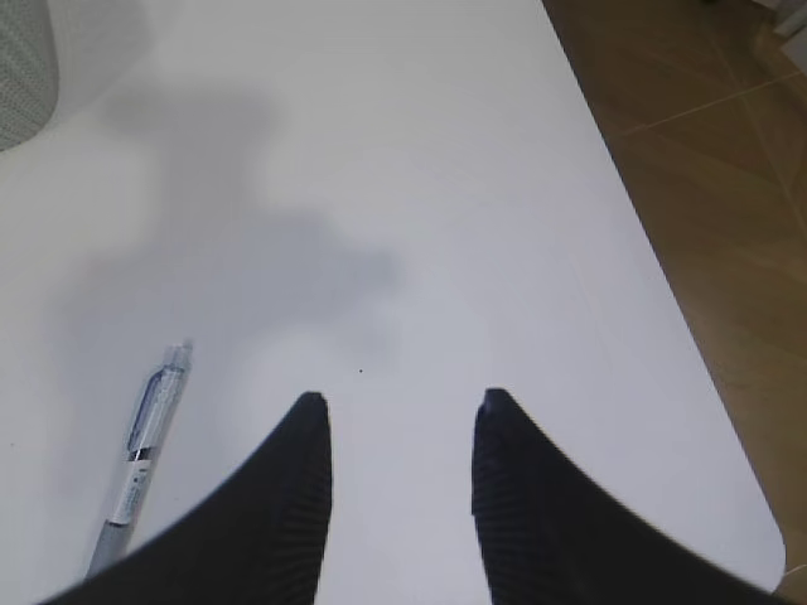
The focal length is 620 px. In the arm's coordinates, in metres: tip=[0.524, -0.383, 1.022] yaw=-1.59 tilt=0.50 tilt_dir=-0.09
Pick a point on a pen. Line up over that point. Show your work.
Pen: pixel (164, 387)
Going straight down, the gripper lands at: (377, 350)
Gap right in the picture ≈ -0.116 m
Gap up in the picture ≈ -0.018 m
Picture right, in the arm's axes = (cos(yaw), sin(yaw)) = (cos(-1.59), sin(-1.59)) = (-0.019, -1.000)
Picture up, in the arm's axes = (-sin(yaw), cos(yaw)) = (1.000, -0.019)
Move = gap right × picture right + gap up × picture up = -0.116 × (-0.019, -1.000) + (-0.018) × (1.000, -0.019) = (-0.016, 0.116) m
New position = tip + move = (0.524, -0.383) + (-0.016, 0.116) = (0.508, -0.267) m
Length of the move = √((-0.016)² + 0.116²) = 0.117 m
Lined up before the move (within 0.02 m)? 0.117 ≥ 0.02, so no
